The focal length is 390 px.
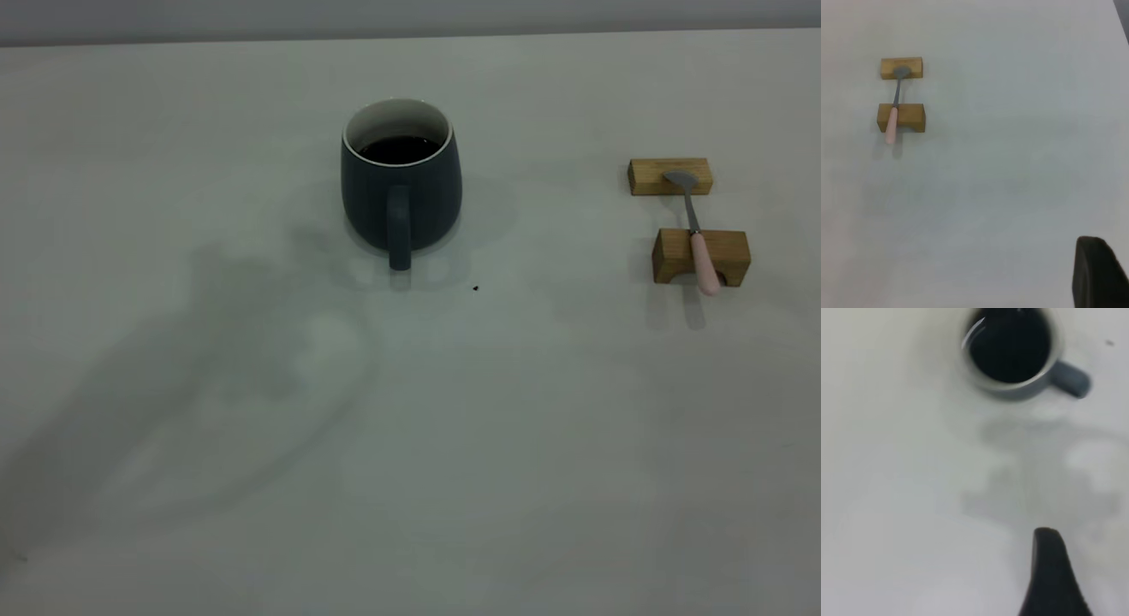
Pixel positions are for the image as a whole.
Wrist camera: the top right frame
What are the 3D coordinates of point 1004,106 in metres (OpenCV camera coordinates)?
(0.044, -0.070, 0.575)

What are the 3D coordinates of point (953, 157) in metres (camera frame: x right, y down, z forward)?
(-0.030, 0.005, 0.532)

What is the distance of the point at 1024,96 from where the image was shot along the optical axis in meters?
0.586

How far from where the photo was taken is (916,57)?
60.0 cm

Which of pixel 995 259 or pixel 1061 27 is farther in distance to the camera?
pixel 1061 27

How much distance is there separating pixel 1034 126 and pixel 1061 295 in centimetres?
23.0

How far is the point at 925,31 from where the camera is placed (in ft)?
2.130

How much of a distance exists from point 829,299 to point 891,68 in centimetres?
33.0

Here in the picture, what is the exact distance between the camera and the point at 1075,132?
0.554 m

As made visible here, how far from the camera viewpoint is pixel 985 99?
58.1cm

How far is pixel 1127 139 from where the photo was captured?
55.0 cm

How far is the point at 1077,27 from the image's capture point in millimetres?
658

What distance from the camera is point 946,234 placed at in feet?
1.570

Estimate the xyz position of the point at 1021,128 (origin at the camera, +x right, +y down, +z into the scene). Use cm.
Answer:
(6.6, -3.7, 55.7)

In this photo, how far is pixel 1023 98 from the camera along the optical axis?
22.98 inches

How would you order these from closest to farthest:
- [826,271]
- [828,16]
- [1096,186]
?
[826,271] < [1096,186] < [828,16]

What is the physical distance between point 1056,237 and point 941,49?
345 mm

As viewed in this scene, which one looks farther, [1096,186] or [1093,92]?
[1093,92]

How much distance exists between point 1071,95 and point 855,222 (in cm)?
35.5

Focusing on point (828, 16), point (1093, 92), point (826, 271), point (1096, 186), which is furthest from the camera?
point (828, 16)

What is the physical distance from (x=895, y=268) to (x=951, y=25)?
406 mm

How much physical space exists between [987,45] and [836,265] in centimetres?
39.8

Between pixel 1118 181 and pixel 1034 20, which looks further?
pixel 1034 20
